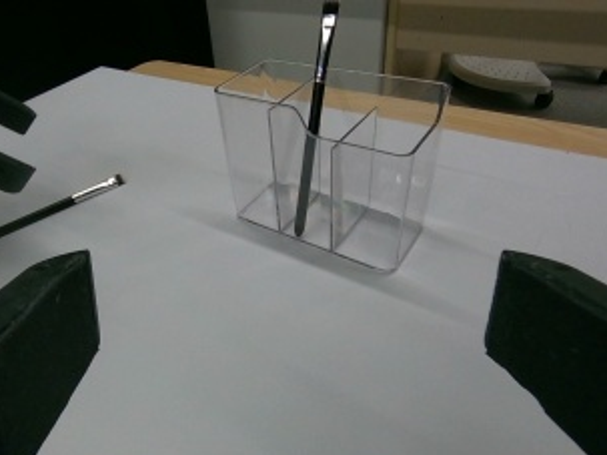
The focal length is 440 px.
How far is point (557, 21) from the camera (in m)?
1.129
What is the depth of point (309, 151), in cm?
25.0
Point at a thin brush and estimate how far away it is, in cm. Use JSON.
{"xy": [321, 73], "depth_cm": 27.5}
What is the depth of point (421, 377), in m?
0.218
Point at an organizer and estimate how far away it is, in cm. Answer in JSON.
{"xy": [389, 189], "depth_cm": 23.4}
